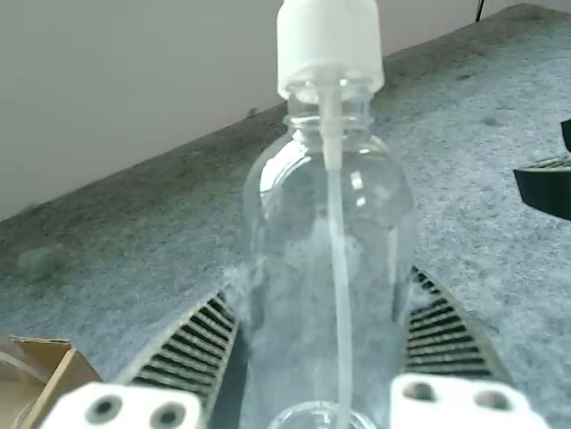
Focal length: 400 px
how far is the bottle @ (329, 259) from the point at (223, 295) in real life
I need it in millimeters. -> 37 mm
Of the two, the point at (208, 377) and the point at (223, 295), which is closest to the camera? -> the point at (208, 377)
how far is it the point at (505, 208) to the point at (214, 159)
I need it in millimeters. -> 286 mm
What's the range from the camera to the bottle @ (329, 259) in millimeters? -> 97 mm
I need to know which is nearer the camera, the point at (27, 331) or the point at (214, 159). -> the point at (27, 331)
